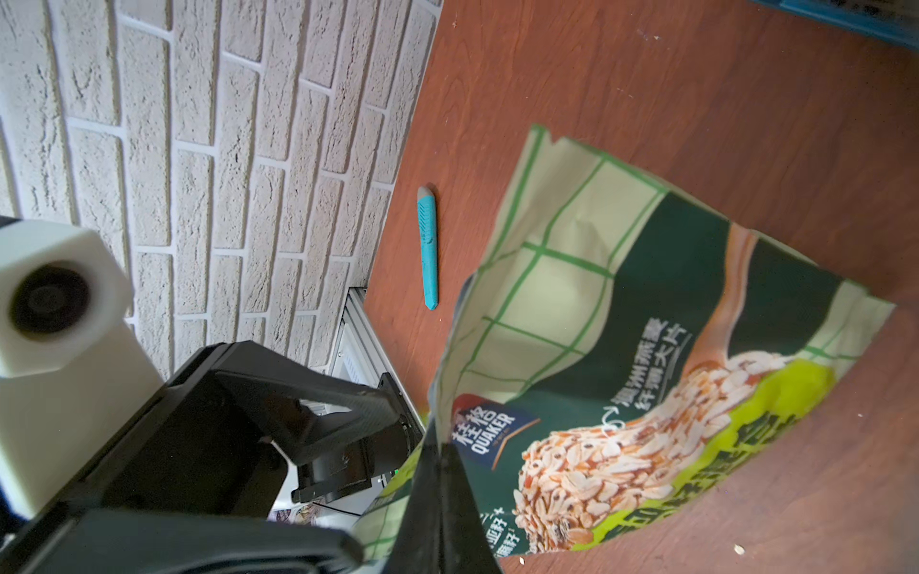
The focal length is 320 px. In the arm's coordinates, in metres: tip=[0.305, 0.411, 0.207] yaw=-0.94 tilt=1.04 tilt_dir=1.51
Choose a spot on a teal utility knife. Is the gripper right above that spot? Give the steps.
Teal utility knife: pixel (429, 248)
Spot straight below the gripper: (678, 389)
Offset right in the picture ~ -0.267 m
Offset up in the picture ~ 0.131 m
Picture right, in the arm's axes = (cos(yaw), sin(yaw)) = (cos(-0.94), sin(-0.94)) = (0.590, -0.808)
Picture up, in the arm's axes = (-sin(yaw), cos(yaw)) = (0.808, 0.590)
Move = offset right * picture right + offset up * picture up = -0.267 * (0.590, -0.808) + 0.131 * (0.808, 0.590) = (-0.052, 0.293) m
Target = tip + move = (0.305, 0.411) + (-0.052, 0.293) = (0.253, 0.704) m
Distance to move = sqrt((-0.052)**2 + 0.293**2) = 0.298 m
Lined up (within 0.02 m)? 0.298 >= 0.02, so no
